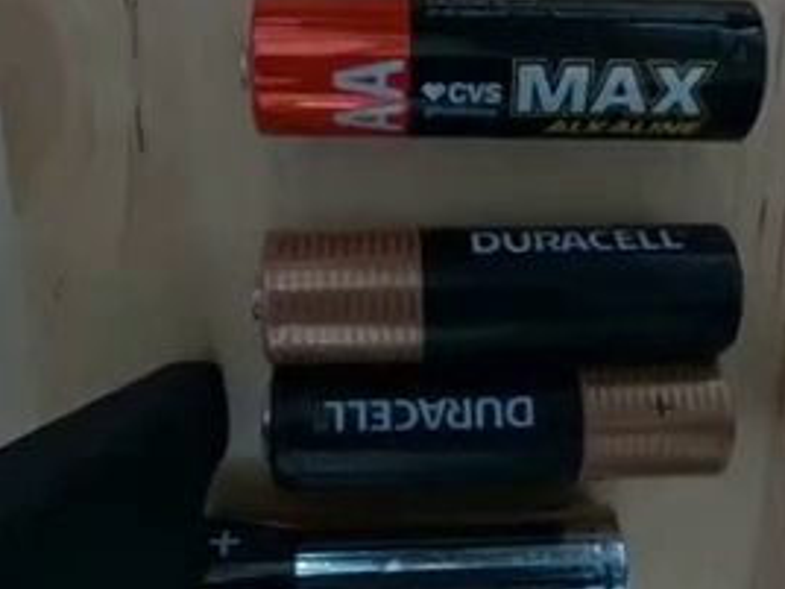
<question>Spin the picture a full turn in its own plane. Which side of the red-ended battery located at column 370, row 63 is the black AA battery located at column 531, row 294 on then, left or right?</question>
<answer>Right</answer>
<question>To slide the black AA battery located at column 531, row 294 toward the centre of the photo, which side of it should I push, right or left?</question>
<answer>Right</answer>
